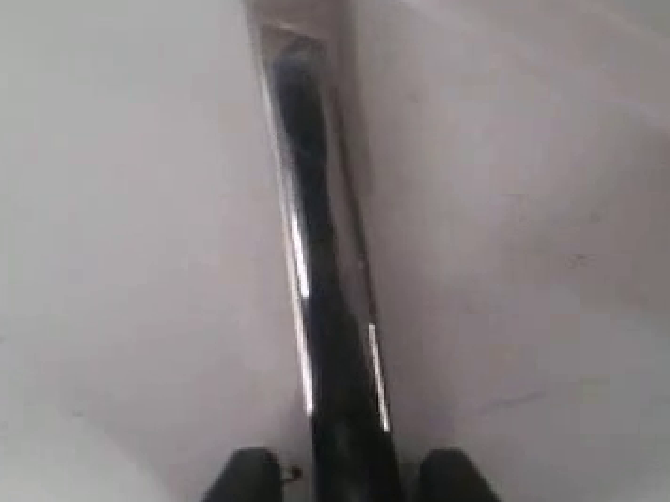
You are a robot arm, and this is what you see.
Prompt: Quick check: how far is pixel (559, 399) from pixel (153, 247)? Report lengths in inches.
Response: 2.3 inches.

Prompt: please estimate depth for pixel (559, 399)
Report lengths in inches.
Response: 4.8 inches.

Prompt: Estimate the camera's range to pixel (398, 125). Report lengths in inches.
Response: 4.7 inches.

